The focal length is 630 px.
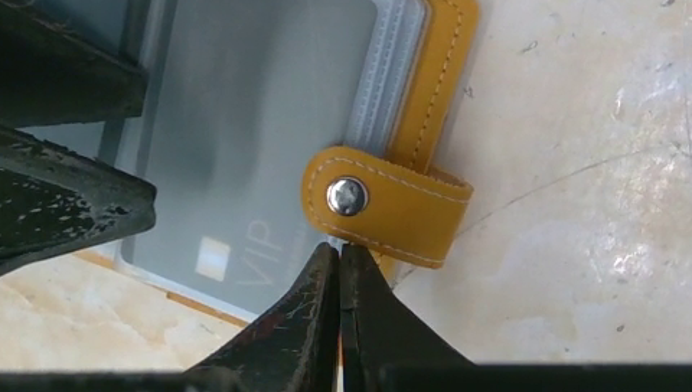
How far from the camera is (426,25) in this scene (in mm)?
151

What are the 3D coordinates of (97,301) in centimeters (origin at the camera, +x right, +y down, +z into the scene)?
(-7.6, 3.2, 19.4)

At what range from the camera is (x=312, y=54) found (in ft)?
0.498

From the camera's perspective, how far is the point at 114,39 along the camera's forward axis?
164 millimetres

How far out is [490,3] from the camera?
0.148m

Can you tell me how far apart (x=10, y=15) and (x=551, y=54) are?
0.126 metres

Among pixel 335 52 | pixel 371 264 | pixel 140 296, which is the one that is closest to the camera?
pixel 371 264

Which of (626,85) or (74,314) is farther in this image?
(74,314)

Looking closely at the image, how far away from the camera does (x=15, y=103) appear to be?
0.157m

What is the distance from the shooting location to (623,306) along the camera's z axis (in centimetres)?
15.8

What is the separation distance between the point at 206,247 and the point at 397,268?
0.170 feet

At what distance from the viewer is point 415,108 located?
6.11 inches

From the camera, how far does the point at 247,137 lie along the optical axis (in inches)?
6.35

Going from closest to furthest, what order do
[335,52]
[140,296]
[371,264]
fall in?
[371,264], [335,52], [140,296]

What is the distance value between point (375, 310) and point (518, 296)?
0.075 m

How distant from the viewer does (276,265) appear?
167mm

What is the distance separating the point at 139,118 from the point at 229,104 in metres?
0.027

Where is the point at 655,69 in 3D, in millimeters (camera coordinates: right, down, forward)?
(73, -30, 143)

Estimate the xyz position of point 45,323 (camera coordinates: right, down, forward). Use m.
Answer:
(-0.095, 0.040, 0.201)

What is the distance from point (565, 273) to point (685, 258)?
29 mm

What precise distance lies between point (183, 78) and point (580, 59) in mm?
99

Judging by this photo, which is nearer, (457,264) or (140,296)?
(457,264)

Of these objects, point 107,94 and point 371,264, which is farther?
point 107,94
